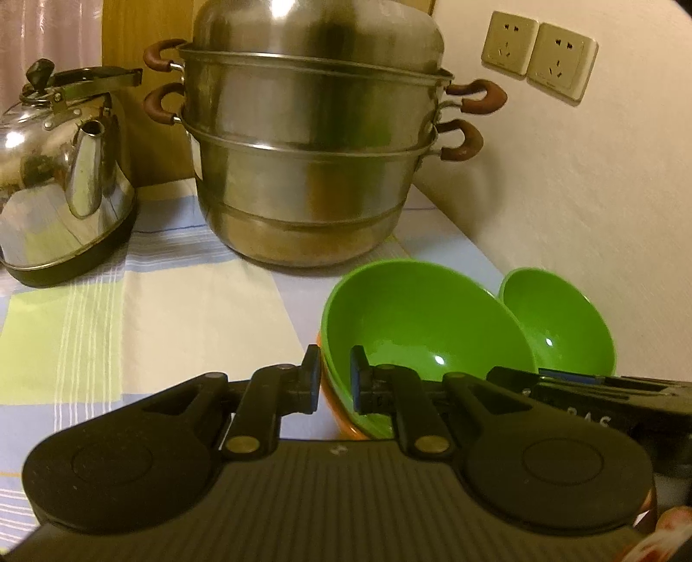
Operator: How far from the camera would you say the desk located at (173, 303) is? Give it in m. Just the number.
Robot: 0.295
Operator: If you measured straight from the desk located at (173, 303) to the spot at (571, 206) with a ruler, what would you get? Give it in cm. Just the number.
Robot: 45.8
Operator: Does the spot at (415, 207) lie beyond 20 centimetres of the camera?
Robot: Yes.
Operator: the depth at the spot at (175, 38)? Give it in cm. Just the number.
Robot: 30.7
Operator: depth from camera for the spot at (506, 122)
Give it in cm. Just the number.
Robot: 36.6
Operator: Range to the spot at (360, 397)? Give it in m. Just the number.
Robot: 0.099
